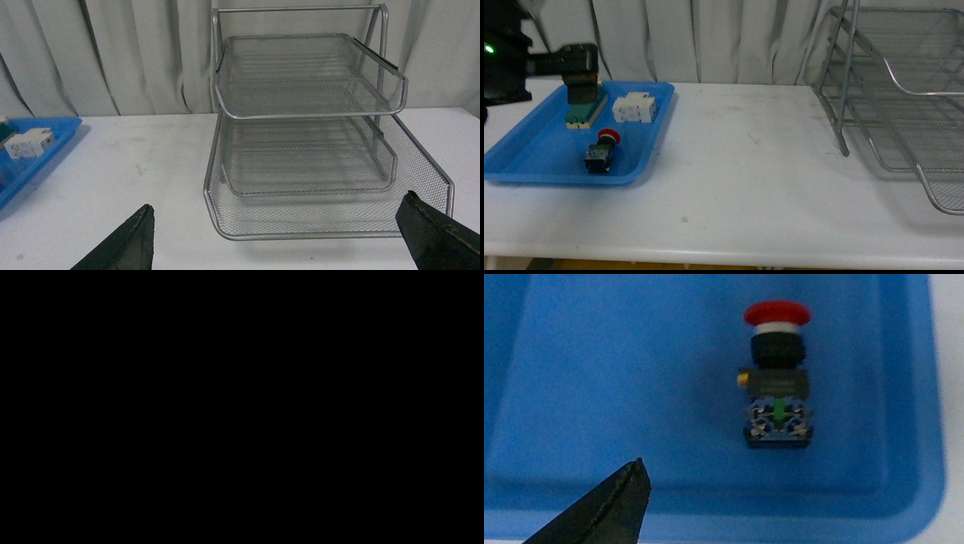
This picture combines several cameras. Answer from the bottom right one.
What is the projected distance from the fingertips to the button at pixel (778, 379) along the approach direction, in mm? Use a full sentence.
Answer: The axial distance from the jaws to the button at pixel (778, 379) is 126 millimetres.
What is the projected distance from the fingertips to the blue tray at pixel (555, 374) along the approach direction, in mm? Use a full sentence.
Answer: The axial distance from the jaws to the blue tray at pixel (555, 374) is 153 millimetres.
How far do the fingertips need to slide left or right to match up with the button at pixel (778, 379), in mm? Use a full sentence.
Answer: Lining my fingers up with the button at pixel (778, 379) takes a sideways move of 13 millimetres to the left.
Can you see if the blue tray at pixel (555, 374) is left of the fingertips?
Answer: yes
